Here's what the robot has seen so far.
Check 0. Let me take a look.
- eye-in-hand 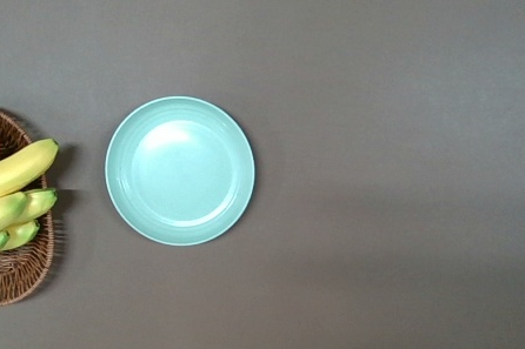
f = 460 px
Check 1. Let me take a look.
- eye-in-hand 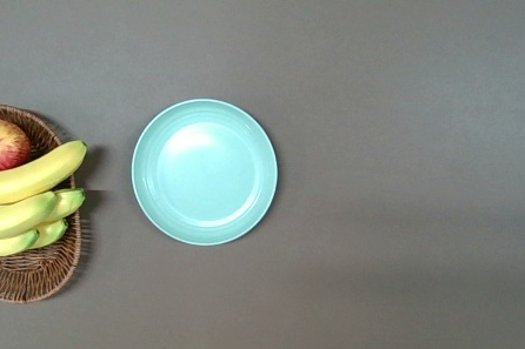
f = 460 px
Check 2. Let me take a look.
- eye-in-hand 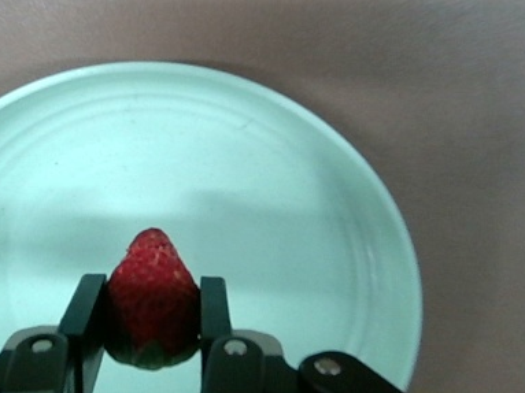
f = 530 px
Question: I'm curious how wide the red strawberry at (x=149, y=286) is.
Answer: About 1.1 inches.

